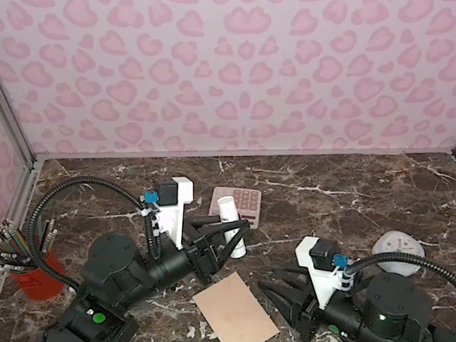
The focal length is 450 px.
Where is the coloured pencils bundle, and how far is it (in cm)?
(6, 247), 86.0 cm
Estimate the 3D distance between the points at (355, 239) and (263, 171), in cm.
29.6
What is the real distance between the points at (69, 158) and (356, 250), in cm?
78.0
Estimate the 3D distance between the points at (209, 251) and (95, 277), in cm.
16.0
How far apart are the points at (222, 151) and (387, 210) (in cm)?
45.9
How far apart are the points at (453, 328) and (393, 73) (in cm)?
58.8
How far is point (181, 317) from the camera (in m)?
0.937
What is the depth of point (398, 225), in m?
1.082
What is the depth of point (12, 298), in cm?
97.1
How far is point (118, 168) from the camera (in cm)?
120.9
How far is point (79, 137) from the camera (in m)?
1.233
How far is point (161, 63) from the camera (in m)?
1.062
